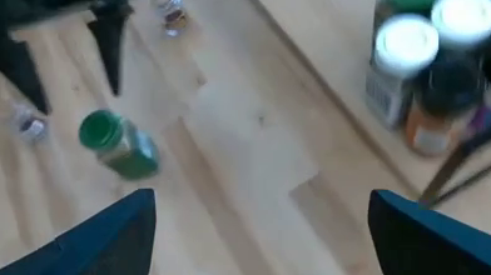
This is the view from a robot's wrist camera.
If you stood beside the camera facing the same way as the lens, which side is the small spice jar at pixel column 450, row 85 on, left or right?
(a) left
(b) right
b

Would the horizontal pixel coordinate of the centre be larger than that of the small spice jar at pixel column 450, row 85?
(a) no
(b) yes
a

